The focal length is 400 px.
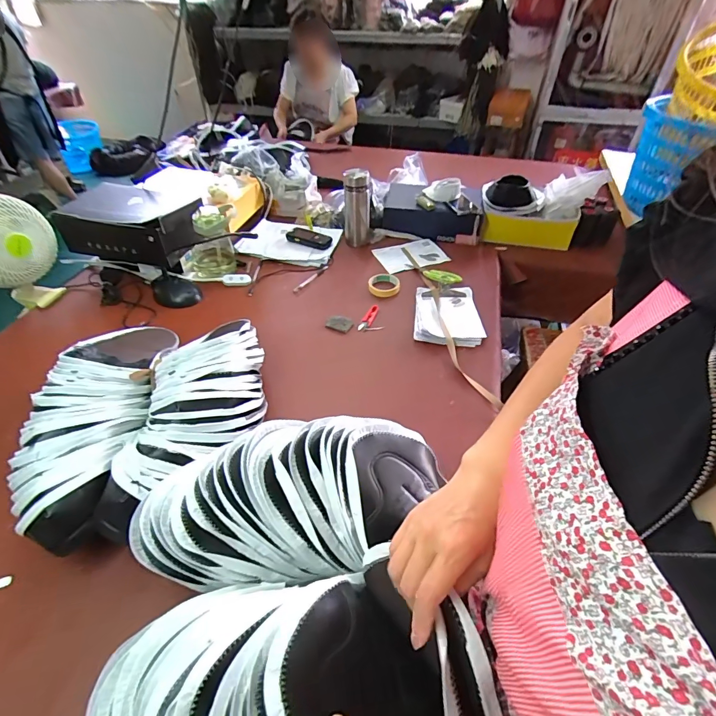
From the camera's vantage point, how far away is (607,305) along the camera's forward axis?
42.0cm

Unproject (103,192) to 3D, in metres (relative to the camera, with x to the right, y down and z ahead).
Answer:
(-0.728, -0.473, 1.141)

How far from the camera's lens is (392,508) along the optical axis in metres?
0.525

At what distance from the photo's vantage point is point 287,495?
52.3 centimetres

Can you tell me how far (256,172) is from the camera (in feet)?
4.516

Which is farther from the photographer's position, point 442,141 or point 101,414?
point 442,141

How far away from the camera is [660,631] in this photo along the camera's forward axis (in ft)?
0.541

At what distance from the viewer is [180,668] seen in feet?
1.358

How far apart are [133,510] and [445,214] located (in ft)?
3.485

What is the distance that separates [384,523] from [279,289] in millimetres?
756

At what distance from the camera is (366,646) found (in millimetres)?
402

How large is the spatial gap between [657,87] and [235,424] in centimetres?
257.6

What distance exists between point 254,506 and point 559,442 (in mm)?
406

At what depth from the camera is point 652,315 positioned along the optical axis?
23.6 cm

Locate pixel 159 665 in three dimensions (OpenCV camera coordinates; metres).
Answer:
(-0.212, 0.328, 0.425)

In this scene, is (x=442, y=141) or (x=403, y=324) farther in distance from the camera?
(x=442, y=141)

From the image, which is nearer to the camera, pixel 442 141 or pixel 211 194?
pixel 211 194

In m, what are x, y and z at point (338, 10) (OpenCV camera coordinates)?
(-0.104, -1.802, 2.067)

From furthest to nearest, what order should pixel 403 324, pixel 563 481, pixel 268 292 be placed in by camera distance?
pixel 268 292 → pixel 403 324 → pixel 563 481

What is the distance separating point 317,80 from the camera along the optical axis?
2234mm

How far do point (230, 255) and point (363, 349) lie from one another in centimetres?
53.7

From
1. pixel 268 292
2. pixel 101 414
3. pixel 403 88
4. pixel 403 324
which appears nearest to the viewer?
pixel 101 414

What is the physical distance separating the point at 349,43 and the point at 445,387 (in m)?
2.350
